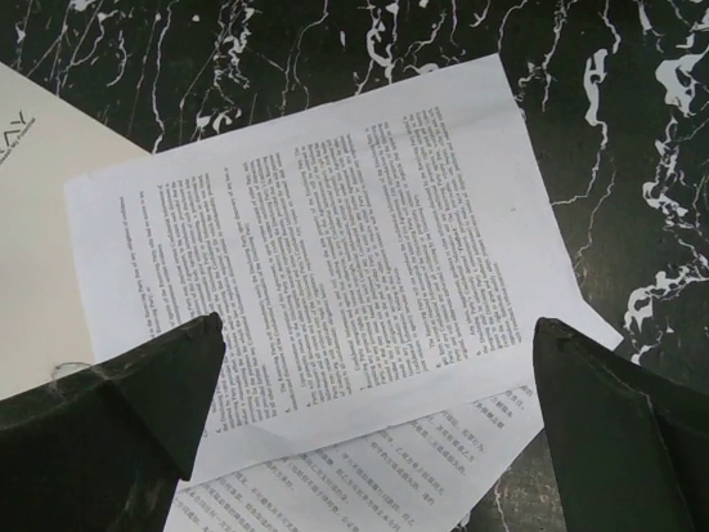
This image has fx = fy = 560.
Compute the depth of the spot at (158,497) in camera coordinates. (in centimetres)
About 11.4 centimetres
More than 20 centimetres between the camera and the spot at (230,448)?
Yes
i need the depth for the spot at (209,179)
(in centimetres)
About 37.0 centimetres
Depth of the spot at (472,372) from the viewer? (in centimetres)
About 33.4 centimetres
